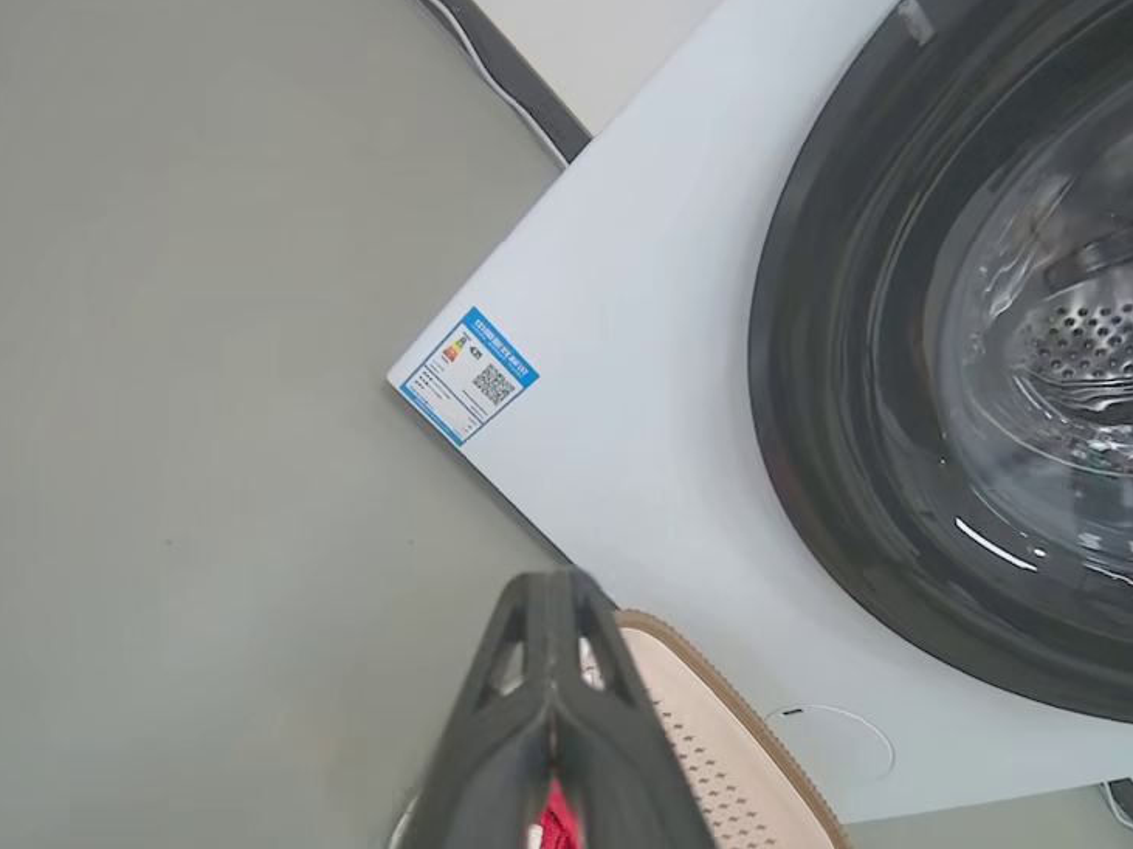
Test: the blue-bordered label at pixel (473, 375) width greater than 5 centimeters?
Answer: Yes.
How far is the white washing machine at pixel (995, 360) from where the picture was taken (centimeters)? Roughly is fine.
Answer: It's 46 centimeters away.
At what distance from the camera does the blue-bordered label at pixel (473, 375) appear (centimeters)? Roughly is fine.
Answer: About 58 centimeters.
